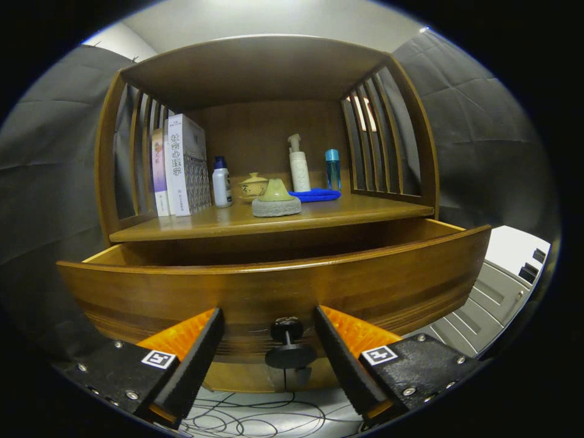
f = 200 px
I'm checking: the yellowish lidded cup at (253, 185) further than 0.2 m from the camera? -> yes
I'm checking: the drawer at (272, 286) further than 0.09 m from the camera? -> yes
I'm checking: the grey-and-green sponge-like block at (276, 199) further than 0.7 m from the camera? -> no
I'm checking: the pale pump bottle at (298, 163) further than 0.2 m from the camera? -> yes
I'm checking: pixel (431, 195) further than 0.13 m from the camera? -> yes
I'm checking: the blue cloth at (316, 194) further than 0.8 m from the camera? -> no
